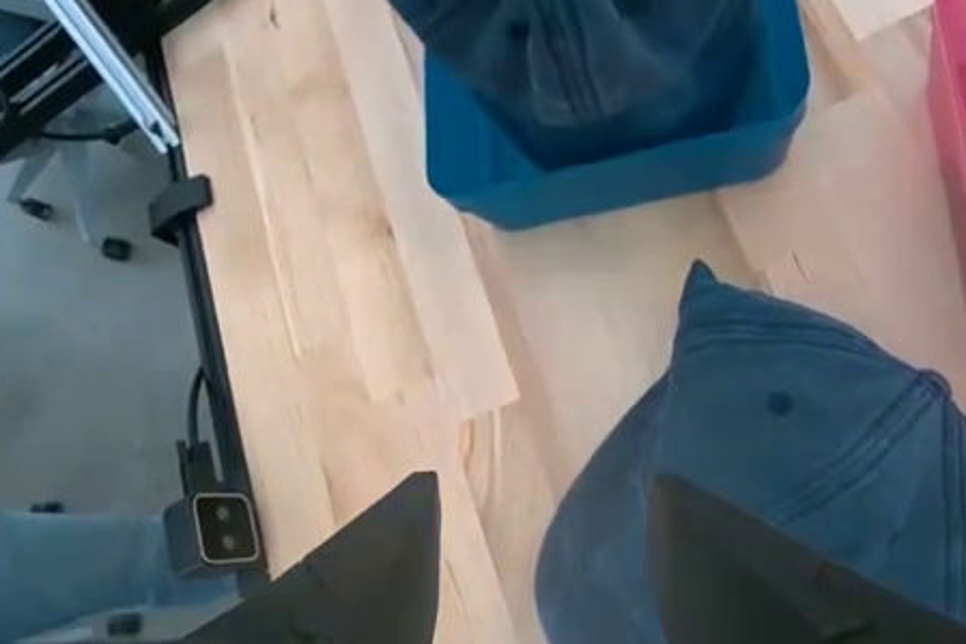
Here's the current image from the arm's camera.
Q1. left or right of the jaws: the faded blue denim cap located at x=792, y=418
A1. Right

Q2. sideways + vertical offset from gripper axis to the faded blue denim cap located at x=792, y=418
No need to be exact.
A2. Right 11 centimeters, then down 5 centimeters

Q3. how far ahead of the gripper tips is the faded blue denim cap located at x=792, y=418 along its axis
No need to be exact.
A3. 16 centimeters

